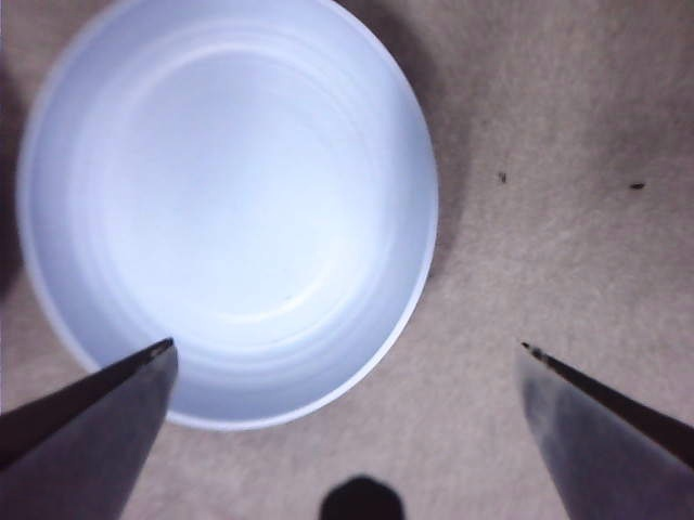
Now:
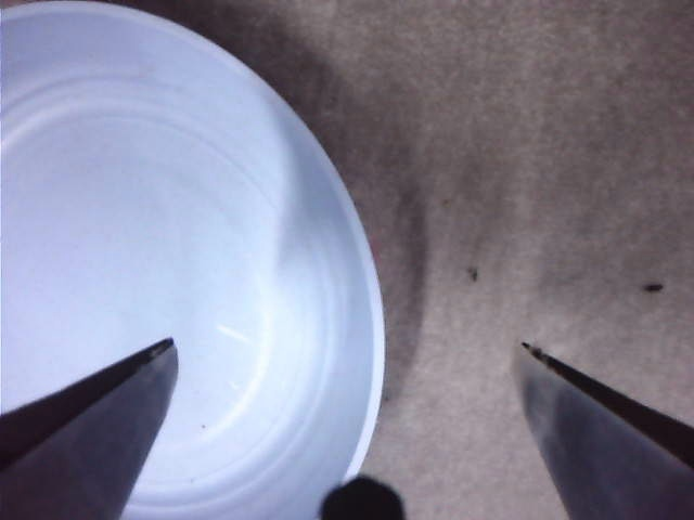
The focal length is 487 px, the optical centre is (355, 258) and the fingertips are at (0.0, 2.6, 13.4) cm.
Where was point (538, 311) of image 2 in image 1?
[551, 205]
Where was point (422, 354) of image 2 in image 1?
[460, 240]
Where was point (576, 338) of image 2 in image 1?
[578, 225]
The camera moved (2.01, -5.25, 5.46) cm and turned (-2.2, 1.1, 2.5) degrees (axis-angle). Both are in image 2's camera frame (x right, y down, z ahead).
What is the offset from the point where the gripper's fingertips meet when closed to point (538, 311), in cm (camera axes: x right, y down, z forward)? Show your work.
Match in image 1: (551, 205)
Lens distortion: small
Without the rotation = (551, 205) rotated by (2.2, -1.1, -2.5) degrees = (538, 178)
Disparity in y = 178 - 311 = -133 px
Pixels from centre = 178 - 258 = -80 px
Depth = (focal length * move down - pixels from centre * move ahead) / disparity = (487 * (-5.25) - (-80) * 5.46) / (-133) = (-2556.75 - (-436.8)) / (-133) = -2119.95 / (-133) = 15.9 cm
Right of the camera = (x - centre x) * depth / focal length = (538 - 355) * 15.9 / 487 = 6.0 cm
Down from the camera = (y - centre y) * depth / focal length = (311 - 258) * 15.9 / 487 = 1.7 cm
From the fingertips = (right, down, depth) - fingertips = (6.0, 1.7, 15.9) - (0.0, 2.6, 13.4) = (6.0, -0.9, 2.5) cm
Between the fingers? no
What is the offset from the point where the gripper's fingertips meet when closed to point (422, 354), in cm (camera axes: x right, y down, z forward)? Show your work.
Match in image 1: (460, 240)
Lens distortion: small
Without the rotation = (460, 240) rotated by (2.2, -1.1, -2.5) degrees = (449, 217)
Disparity in y = 217 - 354 = -137 px
Pixels from centre = 217 - 258 = -41 px
Depth = (focal length * move down - pixels from centre * move ahead) / disparity = (487 * (-5.25) - (-41) * 5.46) / (-137) = (-2556.75 - (-223.86)) / (-137) = -2332.89 / (-137) = 17.0 cm
Right of the camera = (x - centre x) * depth / focal length = (422 - 355) * 17.0 / 487 = 2.3 cm
Down from the camera = (y - centre y) * depth / focal length = (354 - 258) * 17.0 / 487 = 3.4 cm
From the fingertips = (right, down, depth) - fingertips = (2.3, 3.4, 17.0) - (0.0, 2.6, 13.4) = (2.3, 0.8, 3.6) cm
Between the fingers? no
